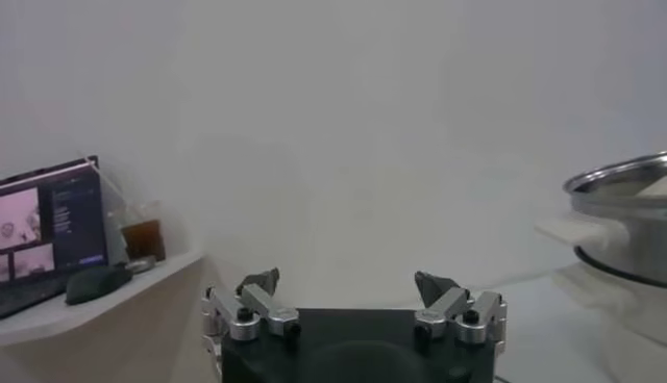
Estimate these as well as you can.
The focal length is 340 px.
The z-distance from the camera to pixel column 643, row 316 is 0.296 metres.
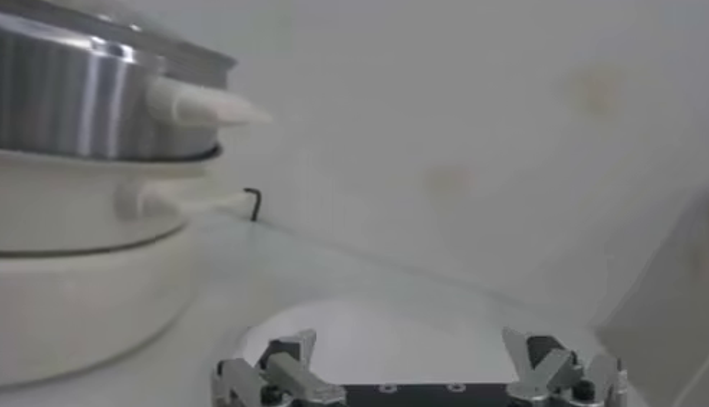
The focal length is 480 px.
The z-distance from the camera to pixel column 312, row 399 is 0.148 metres.
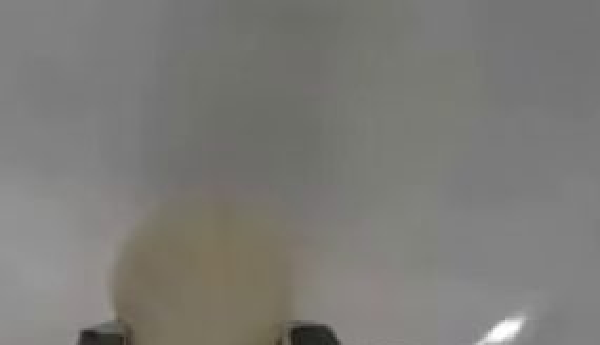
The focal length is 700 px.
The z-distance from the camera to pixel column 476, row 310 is 0.290 metres.
